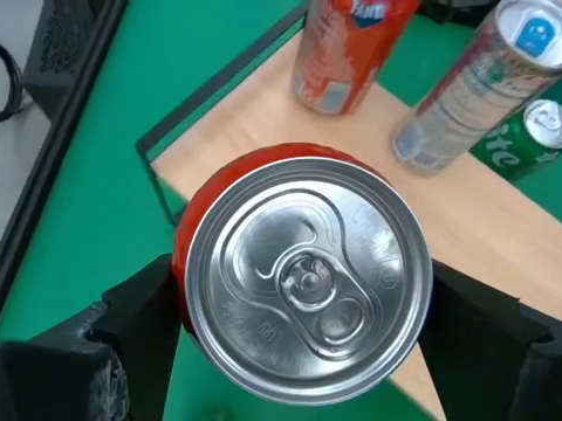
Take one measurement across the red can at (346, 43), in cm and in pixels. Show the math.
True span: about 6.0 cm
Edges: (307, 21), (381, 64)
Apparent span = sqrt((381 - 307)^2 + (64 - 21)^2) = 86 px
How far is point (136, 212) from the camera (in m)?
0.432
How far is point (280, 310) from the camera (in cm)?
8.6
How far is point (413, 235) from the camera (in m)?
0.085
